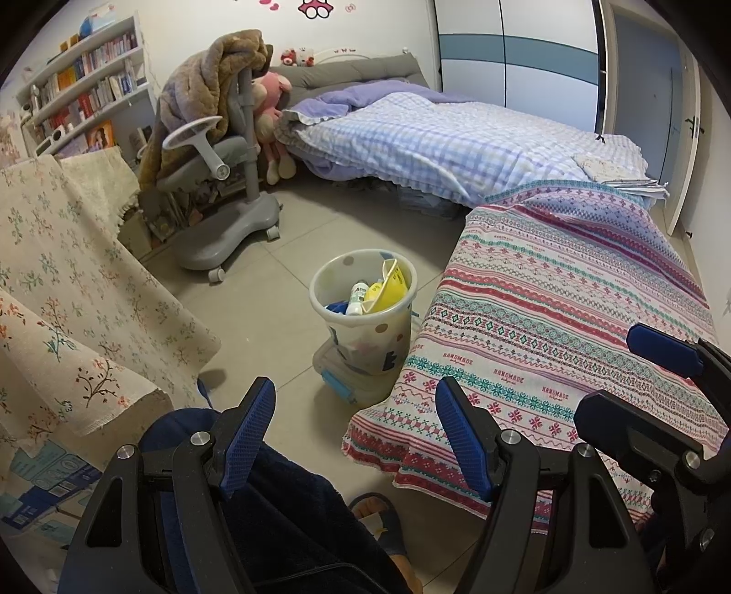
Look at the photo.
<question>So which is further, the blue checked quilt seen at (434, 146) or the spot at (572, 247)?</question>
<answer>blue checked quilt seen at (434, 146)</answer>
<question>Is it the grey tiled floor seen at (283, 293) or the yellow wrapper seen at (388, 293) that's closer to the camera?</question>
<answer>yellow wrapper</answer>
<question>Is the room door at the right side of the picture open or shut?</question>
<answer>The door is open.</answer>
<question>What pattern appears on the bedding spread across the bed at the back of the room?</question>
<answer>The bedding bears a checked pattern in pale blue and white.</answer>
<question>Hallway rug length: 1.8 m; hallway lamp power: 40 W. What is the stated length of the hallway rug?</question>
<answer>The stated length of the hallway rug is 1.8 m.</answer>
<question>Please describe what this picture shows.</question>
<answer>The picture shows a bedroom with a bed, a bookshelf, a grey chair draped with a brown blanket, a spotted bin and fabric-covered surfaces, with black and blue gripper jaws in the foreground.</answer>
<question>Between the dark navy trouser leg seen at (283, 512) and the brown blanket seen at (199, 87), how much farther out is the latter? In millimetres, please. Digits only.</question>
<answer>431</answer>
